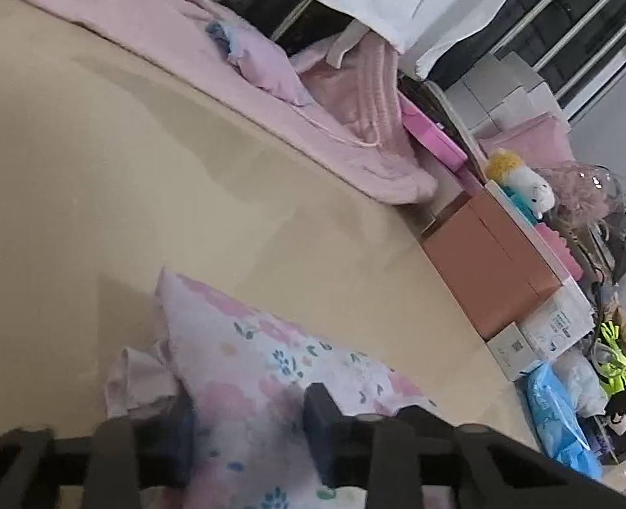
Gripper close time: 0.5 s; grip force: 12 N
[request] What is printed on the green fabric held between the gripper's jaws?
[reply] It's mostly white and pink, with a floral print.
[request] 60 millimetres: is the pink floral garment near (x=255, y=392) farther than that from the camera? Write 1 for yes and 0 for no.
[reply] 1
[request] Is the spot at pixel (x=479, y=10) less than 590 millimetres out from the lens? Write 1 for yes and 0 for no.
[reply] 0
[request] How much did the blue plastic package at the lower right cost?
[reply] The photo can't tell us what it cost.
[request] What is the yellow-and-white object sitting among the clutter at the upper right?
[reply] It looks like a small plush toy.
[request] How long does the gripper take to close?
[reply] 0.5 s
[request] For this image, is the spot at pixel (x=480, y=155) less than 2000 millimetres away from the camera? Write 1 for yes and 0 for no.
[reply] 1
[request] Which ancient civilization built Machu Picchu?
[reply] Machu Picchu was built by the Inca.
